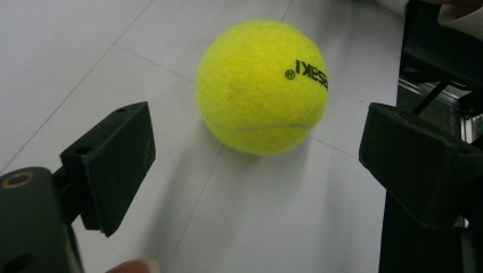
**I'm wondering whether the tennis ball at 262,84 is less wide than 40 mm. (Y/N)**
N.

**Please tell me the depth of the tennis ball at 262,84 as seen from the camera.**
9.9 cm.

